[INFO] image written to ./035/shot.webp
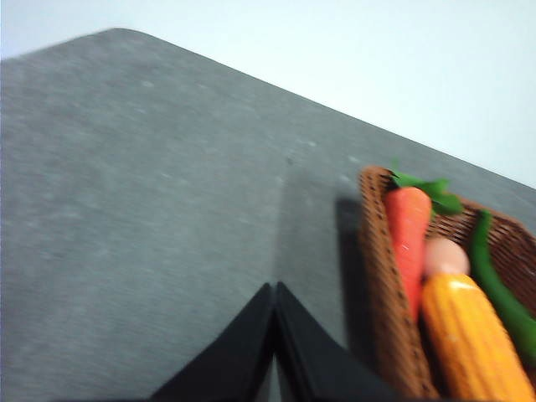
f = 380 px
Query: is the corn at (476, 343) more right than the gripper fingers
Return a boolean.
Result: true
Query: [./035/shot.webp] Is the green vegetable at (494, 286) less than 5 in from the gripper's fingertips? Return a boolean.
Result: false
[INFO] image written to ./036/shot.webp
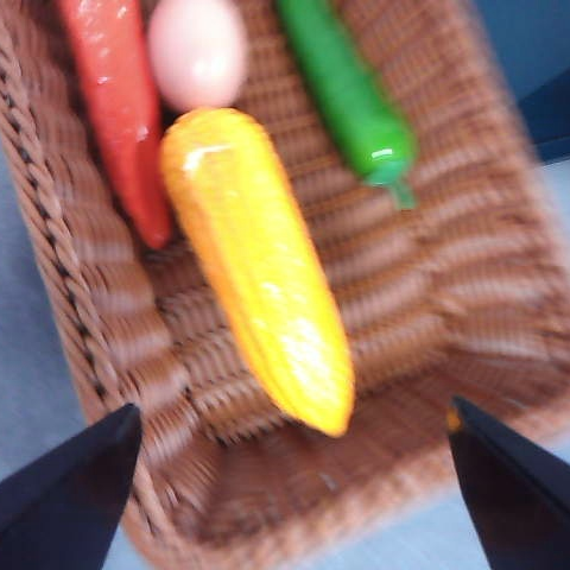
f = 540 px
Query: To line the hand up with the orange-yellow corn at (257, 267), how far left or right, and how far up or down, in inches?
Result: left: 0.6 / up: 0.2
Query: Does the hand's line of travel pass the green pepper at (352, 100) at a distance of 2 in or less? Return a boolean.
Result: false
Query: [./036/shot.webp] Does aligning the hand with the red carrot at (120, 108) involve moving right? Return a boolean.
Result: false
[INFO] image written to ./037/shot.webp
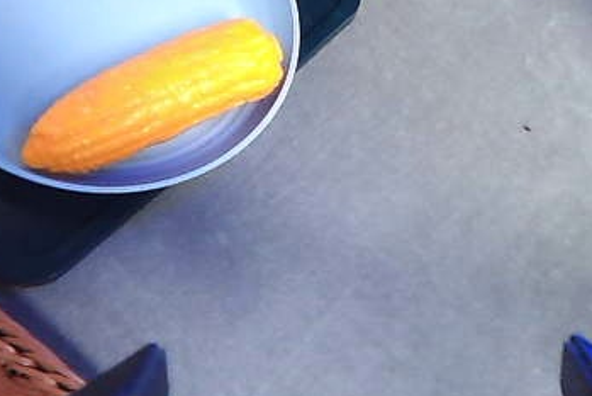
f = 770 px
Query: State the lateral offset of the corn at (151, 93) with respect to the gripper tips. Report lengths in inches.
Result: left: 4.4
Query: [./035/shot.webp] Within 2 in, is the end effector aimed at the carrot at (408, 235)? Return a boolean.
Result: false
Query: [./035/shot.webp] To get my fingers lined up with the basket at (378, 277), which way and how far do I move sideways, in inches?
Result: right: 2.8
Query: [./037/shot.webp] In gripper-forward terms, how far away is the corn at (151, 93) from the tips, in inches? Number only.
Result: 11.0
